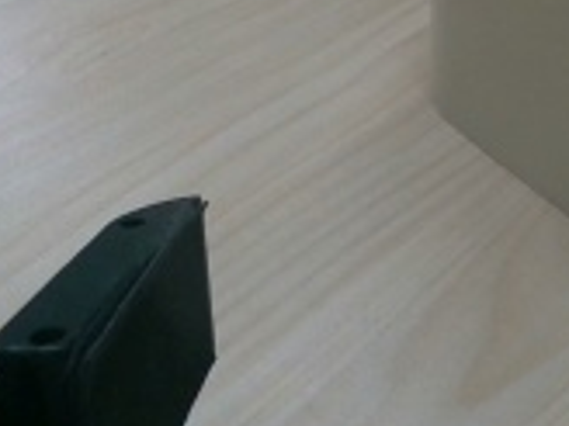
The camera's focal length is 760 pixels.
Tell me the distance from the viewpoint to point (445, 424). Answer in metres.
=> approx. 0.201 metres
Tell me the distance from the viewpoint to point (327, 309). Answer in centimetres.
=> approx. 22.5 centimetres
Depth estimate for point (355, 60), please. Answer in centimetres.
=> approx. 28.6 centimetres
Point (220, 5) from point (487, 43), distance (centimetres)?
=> approx. 13.0 centimetres
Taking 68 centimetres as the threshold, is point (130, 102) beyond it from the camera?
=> no
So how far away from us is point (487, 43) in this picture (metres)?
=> approx. 0.219 metres
